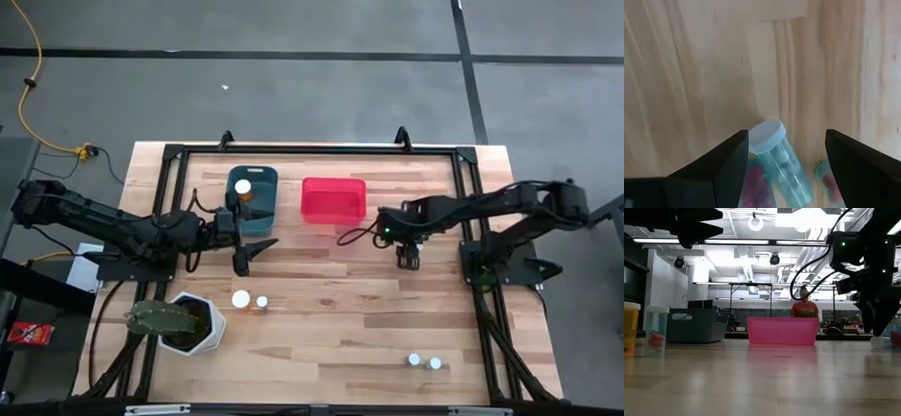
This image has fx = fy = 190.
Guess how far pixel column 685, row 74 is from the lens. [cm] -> 11.9 cm.
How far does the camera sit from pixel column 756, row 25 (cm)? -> 11.6 cm.
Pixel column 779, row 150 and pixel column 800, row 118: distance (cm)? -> 2.6 cm.
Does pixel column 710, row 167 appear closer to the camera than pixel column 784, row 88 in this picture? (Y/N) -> Y.
